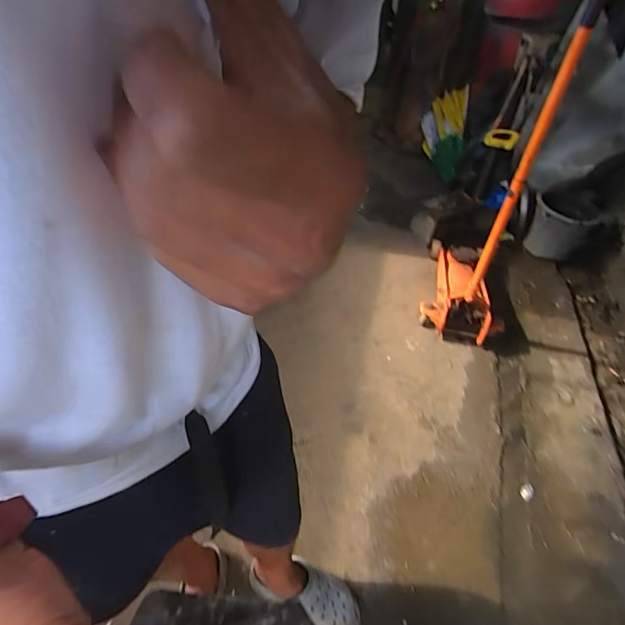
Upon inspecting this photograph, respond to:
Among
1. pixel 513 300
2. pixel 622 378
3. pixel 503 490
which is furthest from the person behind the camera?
pixel 513 300

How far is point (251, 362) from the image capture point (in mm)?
518

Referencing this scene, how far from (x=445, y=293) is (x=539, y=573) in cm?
97.2

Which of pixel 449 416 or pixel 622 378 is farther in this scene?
pixel 622 378

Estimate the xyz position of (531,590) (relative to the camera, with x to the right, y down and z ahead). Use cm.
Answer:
(57.4, 73.0, 111.4)

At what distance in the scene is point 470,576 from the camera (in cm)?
112.0

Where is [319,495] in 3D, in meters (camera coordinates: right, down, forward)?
(0.021, 0.542, 1.257)

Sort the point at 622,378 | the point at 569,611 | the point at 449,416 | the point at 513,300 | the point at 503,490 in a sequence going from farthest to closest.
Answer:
1. the point at 513,300
2. the point at 622,378
3. the point at 449,416
4. the point at 503,490
5. the point at 569,611

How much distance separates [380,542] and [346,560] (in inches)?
4.16

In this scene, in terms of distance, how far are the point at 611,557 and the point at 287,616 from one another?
133.5 cm

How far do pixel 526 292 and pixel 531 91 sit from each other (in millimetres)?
930

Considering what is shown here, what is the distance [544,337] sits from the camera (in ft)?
6.02

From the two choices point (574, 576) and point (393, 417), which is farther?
point (393, 417)

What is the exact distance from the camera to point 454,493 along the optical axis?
51.23 inches

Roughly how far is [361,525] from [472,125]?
7.751 feet

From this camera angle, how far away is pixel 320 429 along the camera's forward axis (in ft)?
4.63

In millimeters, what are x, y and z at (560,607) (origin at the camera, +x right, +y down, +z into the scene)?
(629, 748, 1078)

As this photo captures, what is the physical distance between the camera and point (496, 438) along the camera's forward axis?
4.662 ft

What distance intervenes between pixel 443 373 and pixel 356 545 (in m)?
0.70

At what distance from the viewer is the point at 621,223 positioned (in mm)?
1775

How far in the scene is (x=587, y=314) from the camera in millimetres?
1874

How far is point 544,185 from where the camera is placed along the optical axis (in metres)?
2.13

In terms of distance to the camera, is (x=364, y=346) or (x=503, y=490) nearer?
(x=503, y=490)
